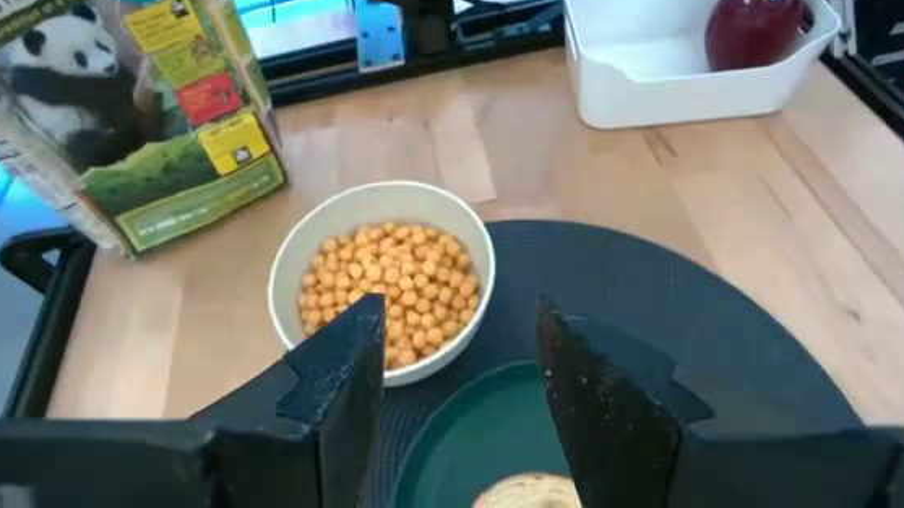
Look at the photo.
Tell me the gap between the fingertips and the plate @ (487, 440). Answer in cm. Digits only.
24.7
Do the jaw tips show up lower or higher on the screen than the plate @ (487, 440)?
higher
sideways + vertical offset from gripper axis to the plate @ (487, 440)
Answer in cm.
right: 3.7 and down: 18.3
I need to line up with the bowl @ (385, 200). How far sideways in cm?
left: 3.0
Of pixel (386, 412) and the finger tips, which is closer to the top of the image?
the finger tips
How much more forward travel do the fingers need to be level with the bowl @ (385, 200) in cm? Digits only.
28.3
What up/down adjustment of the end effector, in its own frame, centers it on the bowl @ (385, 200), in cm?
down: 6.6
